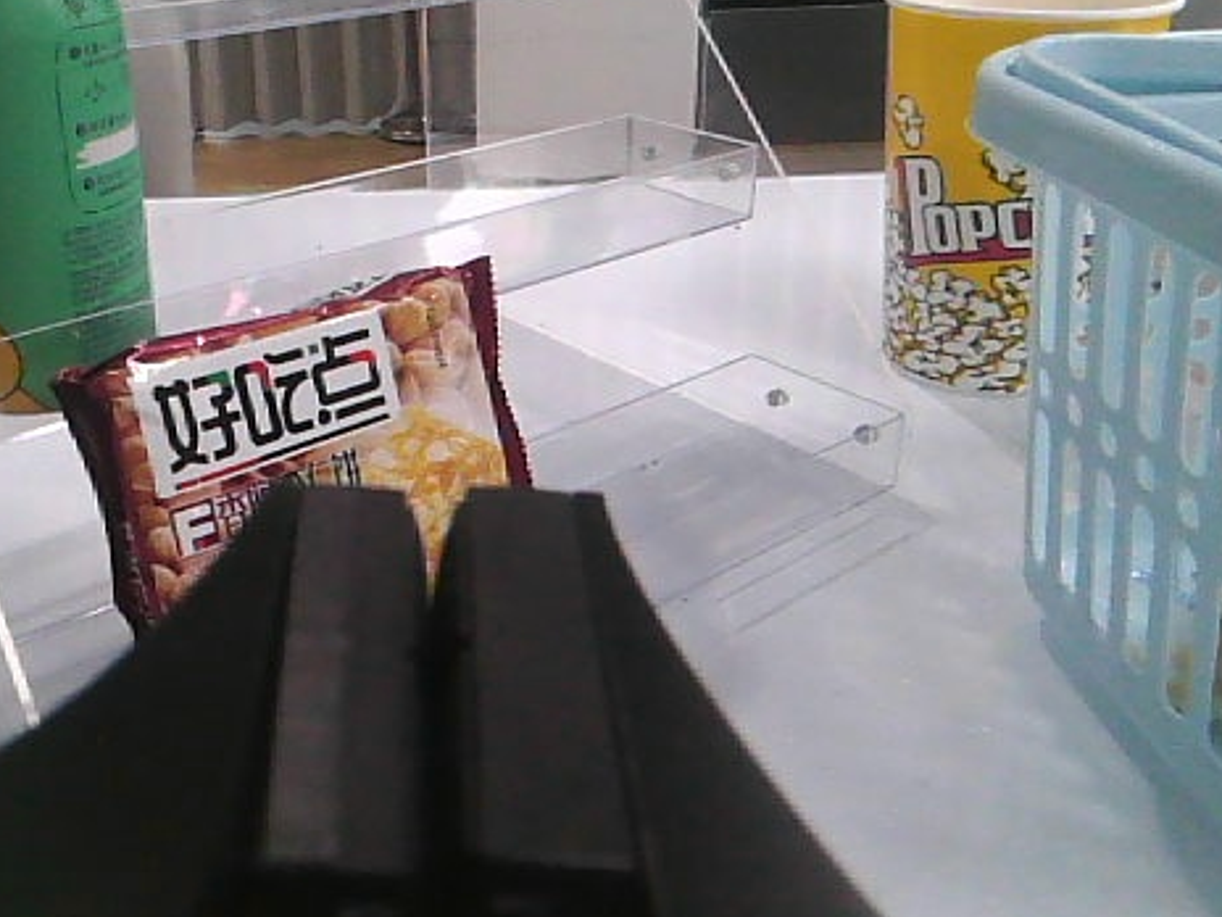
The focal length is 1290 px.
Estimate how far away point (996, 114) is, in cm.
36.3
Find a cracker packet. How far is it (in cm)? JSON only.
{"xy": [367, 386], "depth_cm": 38.0}
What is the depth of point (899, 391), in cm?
60.1
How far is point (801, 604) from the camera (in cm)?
44.8
